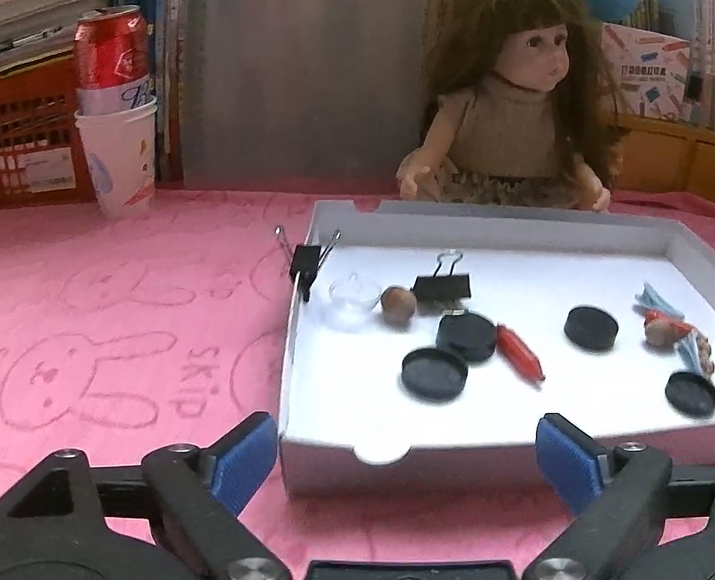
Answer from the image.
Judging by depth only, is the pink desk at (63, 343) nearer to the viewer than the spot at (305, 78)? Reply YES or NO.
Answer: YES
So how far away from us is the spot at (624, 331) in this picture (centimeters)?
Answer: 30.4 centimeters
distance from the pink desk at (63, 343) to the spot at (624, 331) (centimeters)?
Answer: 35.3 centimeters
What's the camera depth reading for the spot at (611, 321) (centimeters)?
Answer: 29.5 centimeters
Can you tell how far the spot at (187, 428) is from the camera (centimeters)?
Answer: 23.3 centimeters
